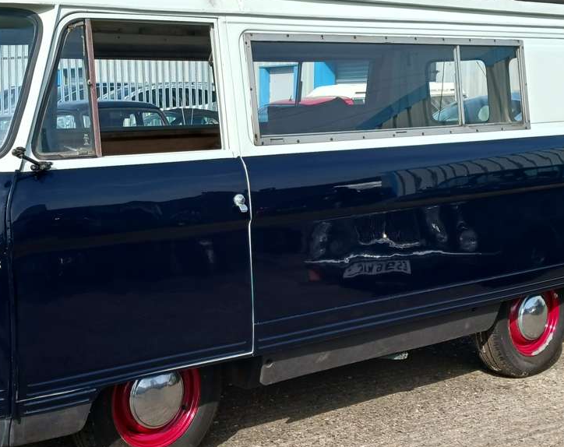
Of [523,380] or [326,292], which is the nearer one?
[326,292]

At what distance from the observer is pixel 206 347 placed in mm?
4070

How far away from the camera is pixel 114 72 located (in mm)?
4019

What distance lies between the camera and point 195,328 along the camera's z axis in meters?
4.02

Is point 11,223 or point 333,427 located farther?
point 333,427

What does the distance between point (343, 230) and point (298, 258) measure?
0.97 ft

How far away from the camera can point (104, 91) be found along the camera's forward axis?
3957 mm

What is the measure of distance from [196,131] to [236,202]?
1.26 ft

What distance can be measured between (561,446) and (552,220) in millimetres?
1358

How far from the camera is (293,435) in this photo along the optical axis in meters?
4.78

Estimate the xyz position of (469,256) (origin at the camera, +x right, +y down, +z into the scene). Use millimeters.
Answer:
(990, 174, 5083)

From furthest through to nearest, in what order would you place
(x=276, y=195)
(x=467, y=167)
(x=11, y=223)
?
(x=467, y=167) → (x=276, y=195) → (x=11, y=223)

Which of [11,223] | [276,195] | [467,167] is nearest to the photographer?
[11,223]

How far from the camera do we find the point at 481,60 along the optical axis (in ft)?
17.7

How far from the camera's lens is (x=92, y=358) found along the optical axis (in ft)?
12.2

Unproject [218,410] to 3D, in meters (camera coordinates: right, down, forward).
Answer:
(-0.35, 1.02, 5.11)

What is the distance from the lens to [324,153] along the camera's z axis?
4.46 m

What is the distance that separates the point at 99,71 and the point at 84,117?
0.24m

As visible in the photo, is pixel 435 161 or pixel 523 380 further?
pixel 523 380

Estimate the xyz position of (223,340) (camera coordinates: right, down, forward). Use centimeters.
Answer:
(-26, 52, 412)

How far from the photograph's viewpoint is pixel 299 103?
180 inches

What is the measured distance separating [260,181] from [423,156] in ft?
3.59

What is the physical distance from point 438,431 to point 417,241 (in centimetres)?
99
